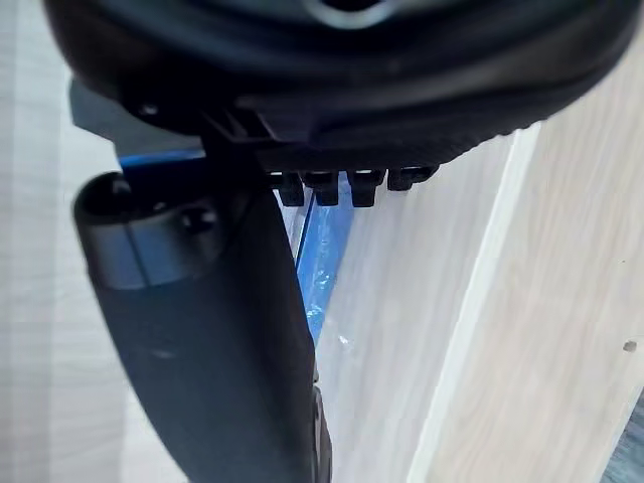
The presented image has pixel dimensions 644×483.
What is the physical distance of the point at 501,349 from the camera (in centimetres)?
18.7

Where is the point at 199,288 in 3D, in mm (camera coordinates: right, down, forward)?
(-22, 7, 53)

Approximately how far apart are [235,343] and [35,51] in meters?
0.255

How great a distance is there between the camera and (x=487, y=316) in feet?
0.574

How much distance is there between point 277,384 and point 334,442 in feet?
0.785

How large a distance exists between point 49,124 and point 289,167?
0.733 ft

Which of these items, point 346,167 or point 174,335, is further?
point 346,167

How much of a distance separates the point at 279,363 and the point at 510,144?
0.513 ft

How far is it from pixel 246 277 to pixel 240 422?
31 mm

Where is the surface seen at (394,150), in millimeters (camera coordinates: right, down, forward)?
(15, -22, 70)

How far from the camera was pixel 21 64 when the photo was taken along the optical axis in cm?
18.7

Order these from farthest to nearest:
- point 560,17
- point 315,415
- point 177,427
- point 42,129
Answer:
point 42,129 → point 315,415 → point 177,427 → point 560,17

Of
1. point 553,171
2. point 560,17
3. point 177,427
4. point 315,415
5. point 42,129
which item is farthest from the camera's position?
point 42,129

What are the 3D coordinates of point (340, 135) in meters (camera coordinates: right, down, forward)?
(0.002, -0.022, 0.061)

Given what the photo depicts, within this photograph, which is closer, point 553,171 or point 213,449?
point 213,449

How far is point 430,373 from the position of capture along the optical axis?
186 millimetres

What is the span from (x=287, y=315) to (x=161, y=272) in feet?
0.099

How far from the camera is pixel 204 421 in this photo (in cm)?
6.2

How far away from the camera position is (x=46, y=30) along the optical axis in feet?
0.609

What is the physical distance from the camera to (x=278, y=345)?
2.61 inches

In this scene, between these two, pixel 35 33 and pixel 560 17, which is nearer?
pixel 560 17

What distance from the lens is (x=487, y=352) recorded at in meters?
0.183

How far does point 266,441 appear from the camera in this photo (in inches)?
2.64
